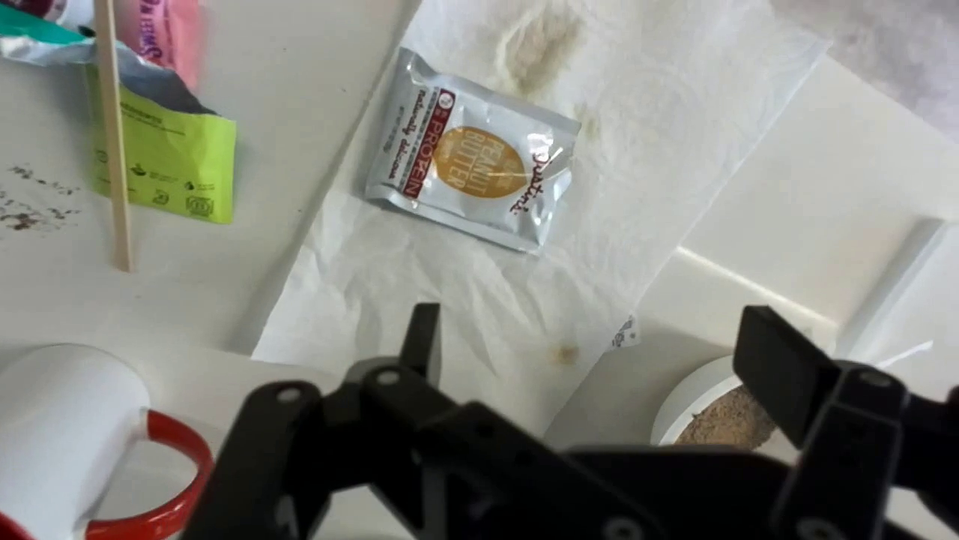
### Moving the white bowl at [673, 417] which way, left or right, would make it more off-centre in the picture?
right

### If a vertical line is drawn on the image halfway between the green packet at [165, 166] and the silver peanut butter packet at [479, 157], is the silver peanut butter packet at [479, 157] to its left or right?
right

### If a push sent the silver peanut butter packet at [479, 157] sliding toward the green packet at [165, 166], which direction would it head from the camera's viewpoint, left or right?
left

